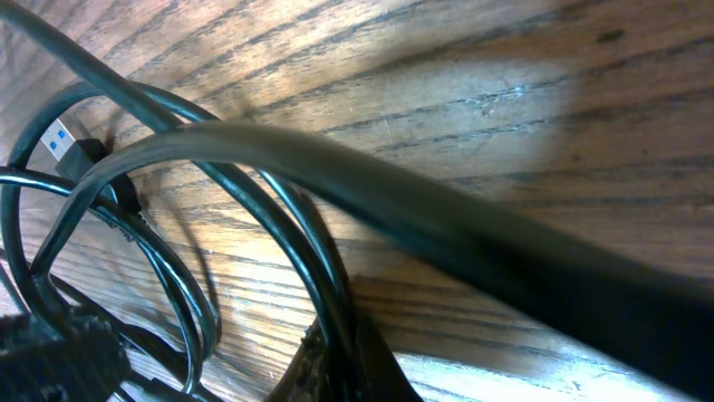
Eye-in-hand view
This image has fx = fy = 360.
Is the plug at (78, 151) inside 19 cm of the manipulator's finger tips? yep
